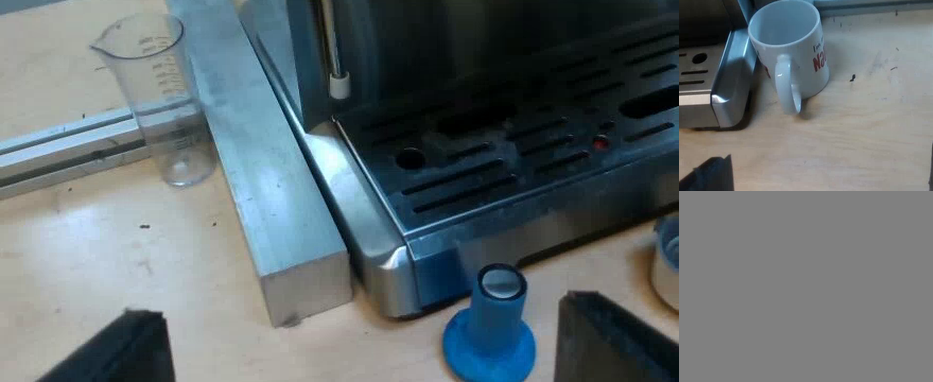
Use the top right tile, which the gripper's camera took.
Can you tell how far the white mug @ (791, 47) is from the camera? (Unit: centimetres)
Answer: 31.5 centimetres
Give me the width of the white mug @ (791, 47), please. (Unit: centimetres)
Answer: 7.4 centimetres
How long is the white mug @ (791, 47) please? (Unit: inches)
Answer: 4.8 inches
